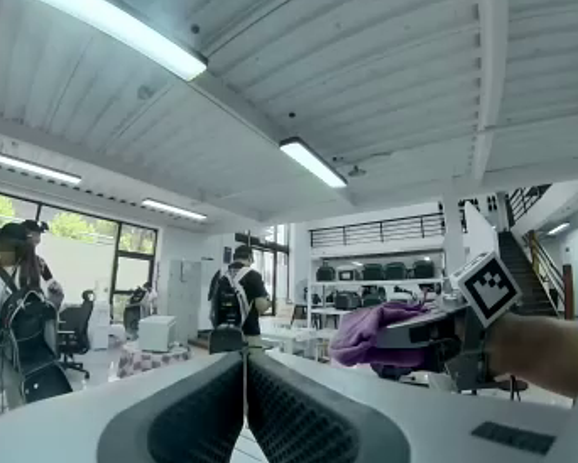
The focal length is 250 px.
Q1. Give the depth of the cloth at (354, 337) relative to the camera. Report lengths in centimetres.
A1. 29.8cm.

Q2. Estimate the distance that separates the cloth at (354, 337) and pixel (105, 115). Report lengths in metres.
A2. The distance is about 2.954m.

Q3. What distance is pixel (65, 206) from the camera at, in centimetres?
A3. I'd estimate 379.5cm.

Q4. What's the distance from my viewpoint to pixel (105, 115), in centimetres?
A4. About 208.2cm.

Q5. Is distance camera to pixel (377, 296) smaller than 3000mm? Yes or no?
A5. No.

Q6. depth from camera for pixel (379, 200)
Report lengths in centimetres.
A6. 443.5cm from the camera.

